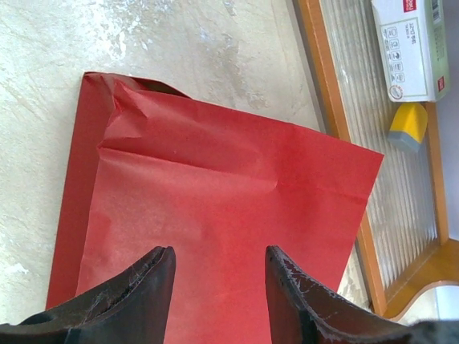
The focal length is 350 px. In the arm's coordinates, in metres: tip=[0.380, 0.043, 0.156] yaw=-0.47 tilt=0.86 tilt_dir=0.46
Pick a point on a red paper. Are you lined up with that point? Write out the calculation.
Red paper: pixel (209, 180)
Going straight down, the gripper lands at: (155, 218)
Offset right in the image ≈ 0.033 m
Offset up in the image ≈ 0.021 m
Image right, in the arm's axes = (cos(yaw), sin(yaw)) = (cos(-0.47), sin(-0.47)) = (0.892, -0.453)
Image up, in the arm's axes = (-sin(yaw), cos(yaw)) = (0.453, 0.892)
Move = offset right * image right + offset up * image up = 0.033 * (0.892, -0.453) + 0.021 * (0.453, 0.892) = (0.039, 0.004) m
Target = tip + move = (0.380, 0.043) + (0.039, 0.004) = (0.419, 0.047) m
Distance to move = sqrt(0.039^2 + 0.004^2) = 0.039 m
Lined up (within 0.02 m)? 0.039 >= 0.02, so no
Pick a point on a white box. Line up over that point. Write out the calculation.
White box: pixel (409, 19)
Going straight down, the gripper lands at: (155, 218)
Offset right in the image ≈ 0.262 m
Offset up in the image ≈ 0.158 m
Image right, in the arm's axes = (cos(yaw), sin(yaw)) = (cos(-0.47), sin(-0.47)) = (0.892, -0.453)
Image up, in the arm's axes = (-sin(yaw), cos(yaw)) = (0.453, 0.892)
Move = offset right * image right + offset up * image up = 0.262 * (0.892, -0.453) + 0.158 * (0.453, 0.892) = (0.305, 0.022) m
Target = tip + move = (0.380, 0.043) + (0.305, 0.022) = (0.685, 0.065) m
Distance to move = sqrt(0.305^2 + 0.022^2) = 0.306 m
Lined up already (within 0.02 m)? 0.306 >= 0.02, so no
